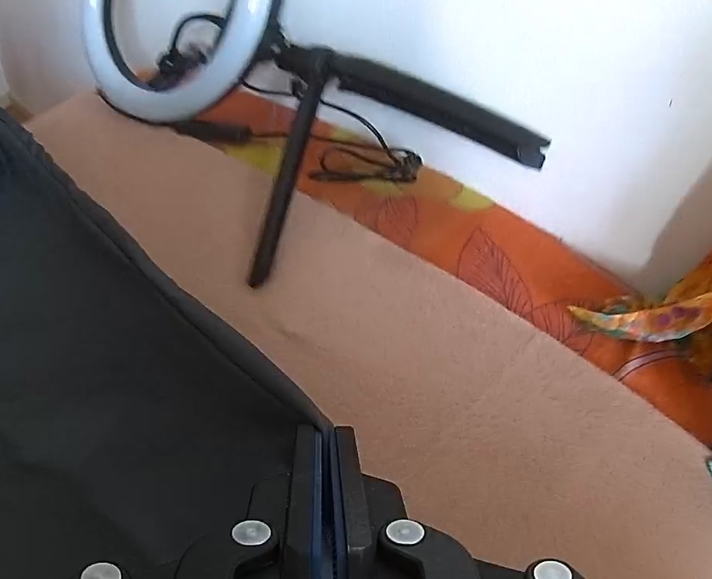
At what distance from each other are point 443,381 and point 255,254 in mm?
127

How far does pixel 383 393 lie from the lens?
0.741ft

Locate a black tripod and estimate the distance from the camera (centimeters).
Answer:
[280,192], 28.5 centimeters

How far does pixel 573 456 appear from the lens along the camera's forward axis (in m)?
0.205

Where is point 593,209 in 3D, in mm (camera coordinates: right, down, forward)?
(158, -53, 289)

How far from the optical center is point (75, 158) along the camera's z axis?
1.202ft

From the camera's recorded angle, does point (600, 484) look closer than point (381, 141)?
Yes

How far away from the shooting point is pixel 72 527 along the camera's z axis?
0.554 ft

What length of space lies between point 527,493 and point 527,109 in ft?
0.741

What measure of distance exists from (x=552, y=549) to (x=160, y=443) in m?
0.184

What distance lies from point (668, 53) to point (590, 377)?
185 millimetres

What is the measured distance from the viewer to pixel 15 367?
216mm

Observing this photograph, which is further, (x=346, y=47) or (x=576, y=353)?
(x=346, y=47)

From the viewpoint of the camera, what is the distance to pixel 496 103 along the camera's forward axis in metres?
0.292

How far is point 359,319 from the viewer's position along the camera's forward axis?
0.255 meters

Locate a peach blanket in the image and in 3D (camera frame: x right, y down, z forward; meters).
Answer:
(467, 380), at (0.056, 0.044, 0.232)

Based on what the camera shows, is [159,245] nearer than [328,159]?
Yes

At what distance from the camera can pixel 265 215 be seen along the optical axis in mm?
283

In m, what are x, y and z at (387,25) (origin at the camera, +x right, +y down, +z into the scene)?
(0.025, -0.186, 0.303)
